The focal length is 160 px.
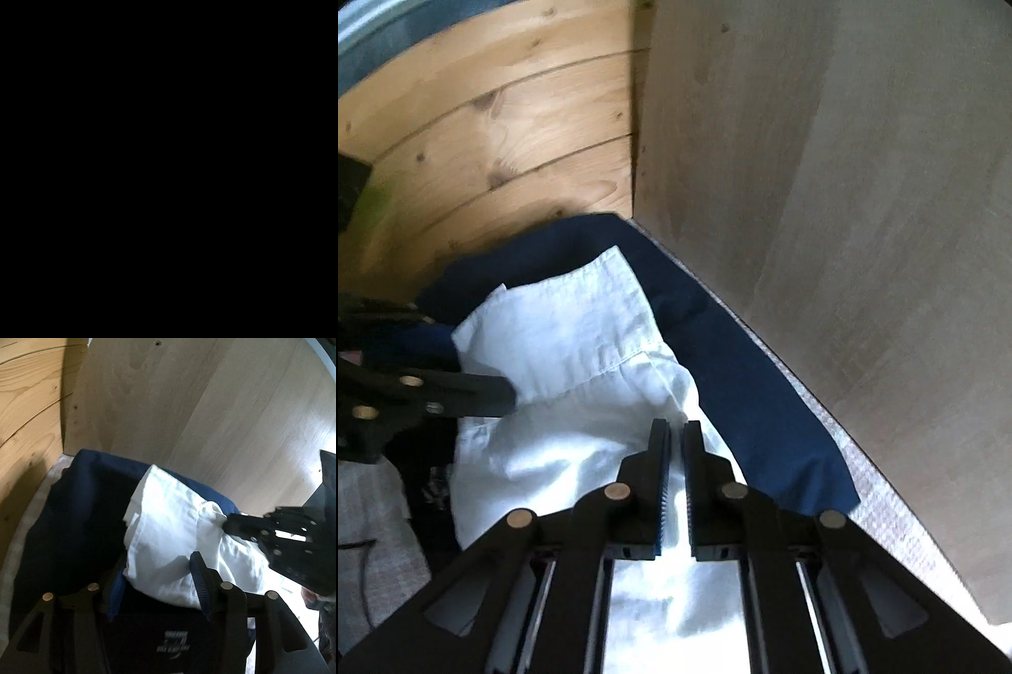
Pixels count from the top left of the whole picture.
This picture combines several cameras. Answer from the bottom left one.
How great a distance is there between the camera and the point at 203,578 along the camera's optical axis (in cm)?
8.2

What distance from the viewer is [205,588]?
7.5 cm

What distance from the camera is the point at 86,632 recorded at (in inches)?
1.56

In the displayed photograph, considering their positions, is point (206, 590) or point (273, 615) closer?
point (273, 615)

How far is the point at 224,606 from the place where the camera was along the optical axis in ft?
0.201

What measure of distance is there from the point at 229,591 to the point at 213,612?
1.4 cm

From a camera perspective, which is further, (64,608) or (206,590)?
(206,590)

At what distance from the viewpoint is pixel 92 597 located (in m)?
0.061

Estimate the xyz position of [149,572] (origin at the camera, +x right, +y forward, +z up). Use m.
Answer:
(-0.014, 0.110, -0.049)

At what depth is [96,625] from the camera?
0.149 feet

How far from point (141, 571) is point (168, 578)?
22 mm

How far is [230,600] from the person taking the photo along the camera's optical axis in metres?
0.061

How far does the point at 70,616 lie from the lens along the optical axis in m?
0.052

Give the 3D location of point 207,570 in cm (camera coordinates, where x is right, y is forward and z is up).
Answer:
(2.4, 8.9, -3.9)

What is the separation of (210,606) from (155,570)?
2.26 inches

